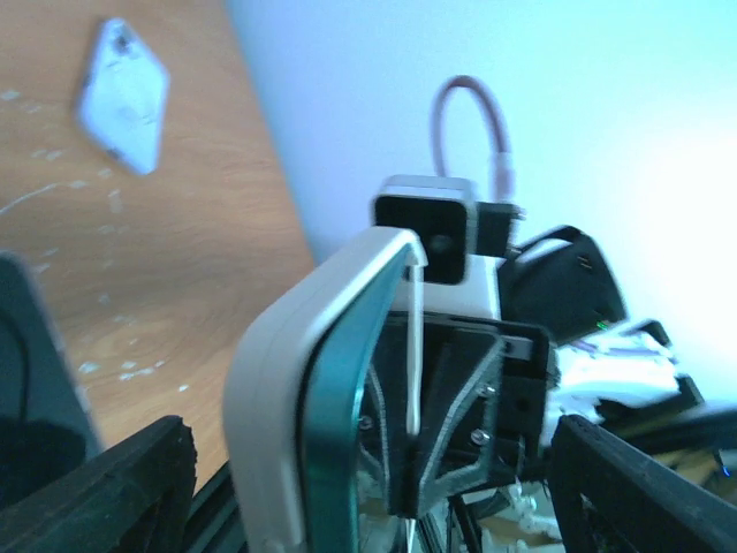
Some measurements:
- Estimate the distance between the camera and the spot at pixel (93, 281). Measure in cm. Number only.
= 32.3
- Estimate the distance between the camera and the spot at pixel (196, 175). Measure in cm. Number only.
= 50.4
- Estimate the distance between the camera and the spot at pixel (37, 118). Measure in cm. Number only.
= 32.0
